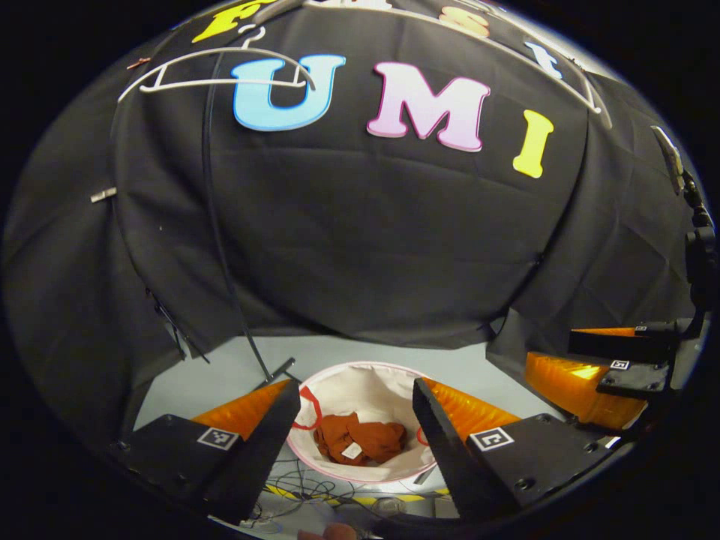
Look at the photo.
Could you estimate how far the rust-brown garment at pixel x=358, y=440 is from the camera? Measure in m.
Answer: 0.473 m.
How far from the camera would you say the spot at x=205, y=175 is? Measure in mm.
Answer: 428 mm.
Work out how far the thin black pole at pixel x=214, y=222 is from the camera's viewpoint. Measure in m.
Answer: 0.507 m.
